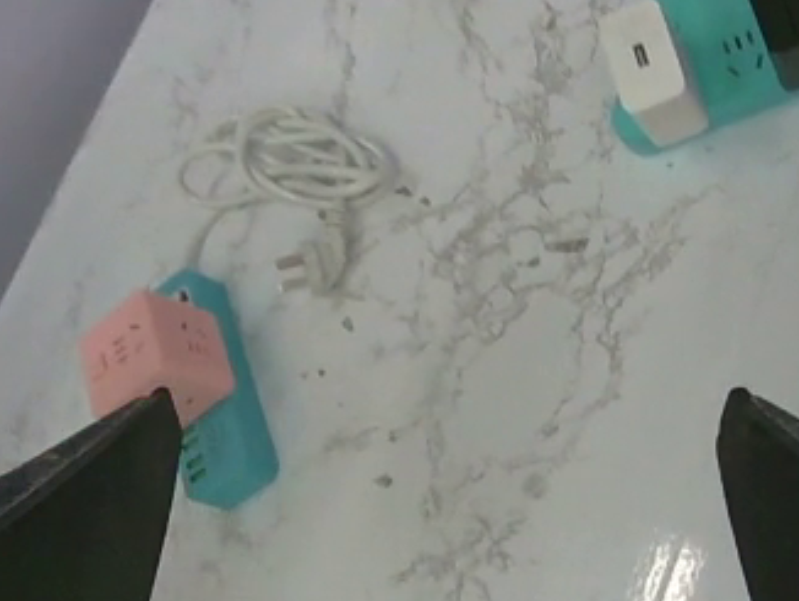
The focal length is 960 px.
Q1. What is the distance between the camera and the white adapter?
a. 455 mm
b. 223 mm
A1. a. 455 mm

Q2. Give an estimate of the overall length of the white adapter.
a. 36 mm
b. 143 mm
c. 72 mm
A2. c. 72 mm

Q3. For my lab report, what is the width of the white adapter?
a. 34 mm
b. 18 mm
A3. a. 34 mm

